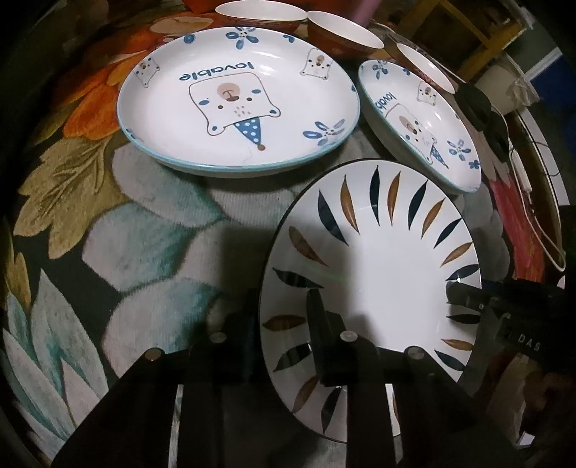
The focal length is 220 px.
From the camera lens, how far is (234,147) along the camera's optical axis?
14.0 cm

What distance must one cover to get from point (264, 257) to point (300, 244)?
0.026m

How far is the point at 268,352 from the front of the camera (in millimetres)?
96

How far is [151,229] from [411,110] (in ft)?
0.992

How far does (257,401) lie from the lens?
11.3 cm

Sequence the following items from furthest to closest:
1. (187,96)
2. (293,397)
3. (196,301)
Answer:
(187,96)
(196,301)
(293,397)

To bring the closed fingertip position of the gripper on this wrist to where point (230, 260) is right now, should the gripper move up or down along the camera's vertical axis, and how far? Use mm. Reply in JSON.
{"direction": "up", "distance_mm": 22}

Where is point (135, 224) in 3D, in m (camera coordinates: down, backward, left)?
(-0.010, -0.120, 0.099)

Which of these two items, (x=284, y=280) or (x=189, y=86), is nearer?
(x=284, y=280)

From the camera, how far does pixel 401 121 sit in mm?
198

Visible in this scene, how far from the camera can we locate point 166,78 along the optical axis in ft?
0.443

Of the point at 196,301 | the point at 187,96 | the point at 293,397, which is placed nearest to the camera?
the point at 293,397

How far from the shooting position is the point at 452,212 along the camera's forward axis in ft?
0.508

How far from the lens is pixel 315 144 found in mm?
149

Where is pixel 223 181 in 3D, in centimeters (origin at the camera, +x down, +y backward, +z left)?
(-3.9, -14.1, 4.3)

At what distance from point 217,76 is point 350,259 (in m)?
0.192

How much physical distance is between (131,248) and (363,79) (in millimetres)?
252

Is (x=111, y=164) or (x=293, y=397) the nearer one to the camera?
(x=293, y=397)

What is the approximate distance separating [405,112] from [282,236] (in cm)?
22.9

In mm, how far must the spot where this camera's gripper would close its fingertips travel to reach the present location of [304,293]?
12

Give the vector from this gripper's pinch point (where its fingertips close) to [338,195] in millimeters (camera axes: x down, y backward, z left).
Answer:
(-63, -7, -33)

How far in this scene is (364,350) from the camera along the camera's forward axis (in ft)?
0.220

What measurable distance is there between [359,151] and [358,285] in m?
0.116

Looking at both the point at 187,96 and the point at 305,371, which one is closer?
the point at 305,371

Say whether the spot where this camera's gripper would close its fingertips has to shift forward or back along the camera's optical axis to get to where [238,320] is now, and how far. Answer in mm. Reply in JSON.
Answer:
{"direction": "back", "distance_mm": 43}

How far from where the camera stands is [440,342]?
14.3cm

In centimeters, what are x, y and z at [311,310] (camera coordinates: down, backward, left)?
(3.3, -10.1, -1.1)
